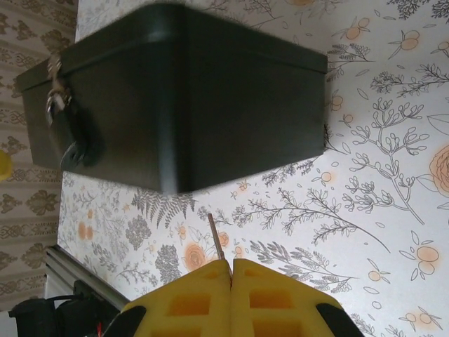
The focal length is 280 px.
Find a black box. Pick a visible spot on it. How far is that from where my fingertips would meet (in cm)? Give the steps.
Where the fingertips would meet: pixel (230, 272), depth: about 9.3 cm
Black box: pixel (191, 100), depth: about 12.0 cm
Forward = object depth - fingertip depth = 12.0 - 9.3 = 2.7 cm
Right of the fingertips: about -1.7 cm
Down from the fingertips: about -6.5 cm
Total distance = sqrt(forward^2 + right^2 + down^2) = sqrt(2.7^2 + (-1.7)^2 + (-6.5)^2) = 7.2 cm
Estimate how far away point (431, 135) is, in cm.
20.1
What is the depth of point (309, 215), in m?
0.260
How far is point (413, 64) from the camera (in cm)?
21.0
